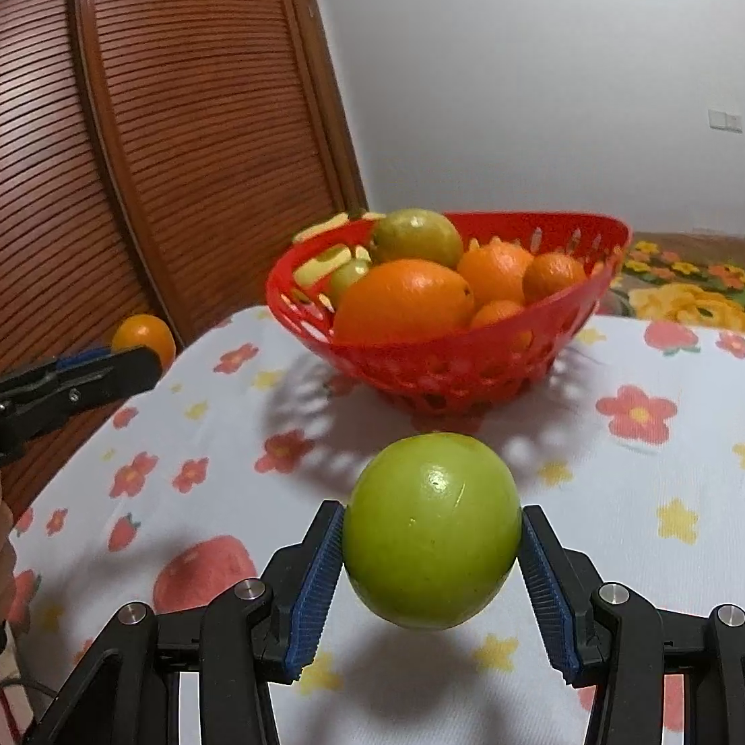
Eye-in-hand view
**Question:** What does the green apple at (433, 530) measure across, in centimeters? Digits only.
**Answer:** 4.8

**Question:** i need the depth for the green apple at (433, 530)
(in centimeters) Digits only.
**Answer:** 9.7

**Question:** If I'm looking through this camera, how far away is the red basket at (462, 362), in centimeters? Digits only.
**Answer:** 19.8

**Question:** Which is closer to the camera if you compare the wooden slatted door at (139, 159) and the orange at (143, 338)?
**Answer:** orange

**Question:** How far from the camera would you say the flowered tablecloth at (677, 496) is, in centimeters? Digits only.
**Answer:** 19.2

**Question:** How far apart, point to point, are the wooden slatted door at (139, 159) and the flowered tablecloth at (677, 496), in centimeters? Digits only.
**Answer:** 102.5

